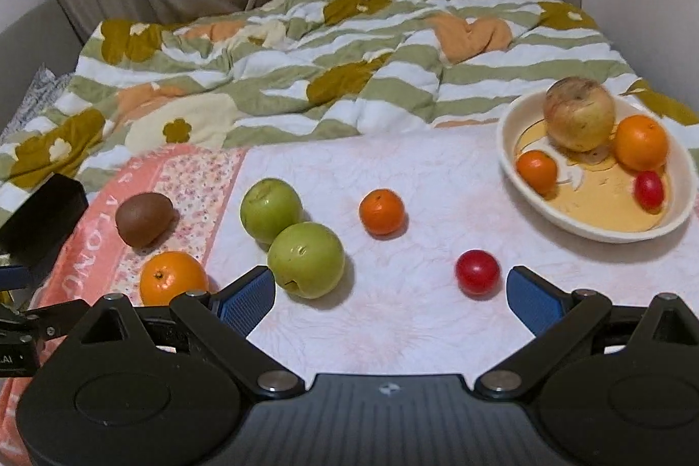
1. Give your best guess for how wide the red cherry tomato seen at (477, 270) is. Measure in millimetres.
29 mm
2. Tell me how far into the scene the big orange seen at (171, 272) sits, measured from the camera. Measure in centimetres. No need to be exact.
24 cm
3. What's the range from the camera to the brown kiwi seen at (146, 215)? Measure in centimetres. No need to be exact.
30 cm
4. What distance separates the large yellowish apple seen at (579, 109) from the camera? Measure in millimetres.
299 mm
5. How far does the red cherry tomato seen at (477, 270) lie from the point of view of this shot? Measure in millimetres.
246 mm
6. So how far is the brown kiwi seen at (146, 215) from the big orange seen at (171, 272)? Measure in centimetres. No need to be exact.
10 cm
